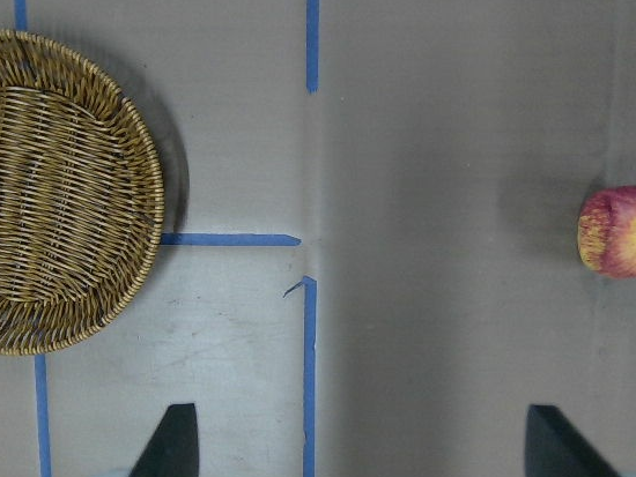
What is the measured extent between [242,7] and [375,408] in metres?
0.350

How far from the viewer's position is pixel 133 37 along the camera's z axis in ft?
1.397

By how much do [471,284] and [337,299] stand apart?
113 mm

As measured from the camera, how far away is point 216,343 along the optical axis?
1.528ft

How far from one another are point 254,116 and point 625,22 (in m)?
0.293

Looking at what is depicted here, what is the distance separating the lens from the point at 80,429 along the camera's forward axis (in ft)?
1.580

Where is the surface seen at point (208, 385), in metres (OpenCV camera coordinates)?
(-0.096, 0.129, 0.473)

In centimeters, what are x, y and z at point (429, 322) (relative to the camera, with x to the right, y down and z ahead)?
(9.5, 7.2, 45.9)

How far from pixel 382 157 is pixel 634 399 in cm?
30.4

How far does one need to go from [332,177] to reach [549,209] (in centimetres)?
17.8

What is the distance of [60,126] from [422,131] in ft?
0.954

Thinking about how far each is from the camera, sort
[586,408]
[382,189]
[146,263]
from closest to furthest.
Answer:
[146,263], [382,189], [586,408]

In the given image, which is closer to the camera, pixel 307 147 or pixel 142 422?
pixel 307 147

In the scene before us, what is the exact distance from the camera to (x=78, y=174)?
44.0cm

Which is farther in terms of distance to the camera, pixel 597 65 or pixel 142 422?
pixel 142 422

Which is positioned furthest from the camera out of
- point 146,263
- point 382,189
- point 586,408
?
point 586,408

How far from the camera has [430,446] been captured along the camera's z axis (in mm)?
478

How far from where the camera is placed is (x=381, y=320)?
46.0cm

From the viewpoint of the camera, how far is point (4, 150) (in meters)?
0.438

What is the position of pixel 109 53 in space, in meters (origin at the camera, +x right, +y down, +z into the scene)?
(-0.166, -0.147, 0.428)

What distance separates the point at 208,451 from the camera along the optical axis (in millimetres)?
482

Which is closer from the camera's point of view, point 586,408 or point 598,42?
point 598,42

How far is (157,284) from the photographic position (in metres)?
0.459
